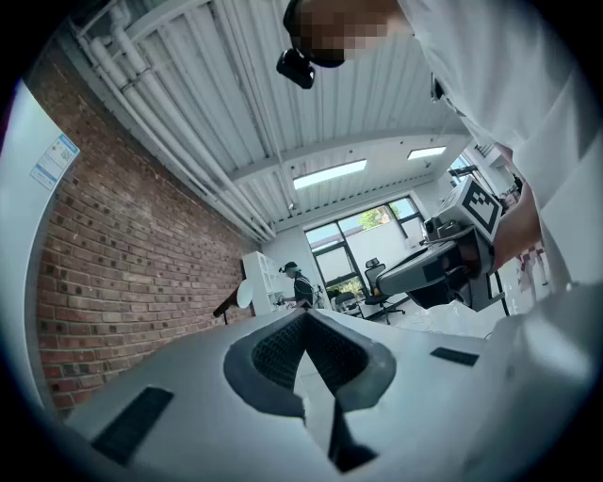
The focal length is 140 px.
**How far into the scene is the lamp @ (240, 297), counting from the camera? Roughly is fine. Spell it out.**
Sixty-eight centimetres

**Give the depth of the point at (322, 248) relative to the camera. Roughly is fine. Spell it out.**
Three hundred sixty-three centimetres

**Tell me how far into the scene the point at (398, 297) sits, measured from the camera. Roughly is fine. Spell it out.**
Two hundred eighty centimetres

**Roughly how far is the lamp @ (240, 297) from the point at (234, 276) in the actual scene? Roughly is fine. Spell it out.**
One hundred twenty-nine centimetres

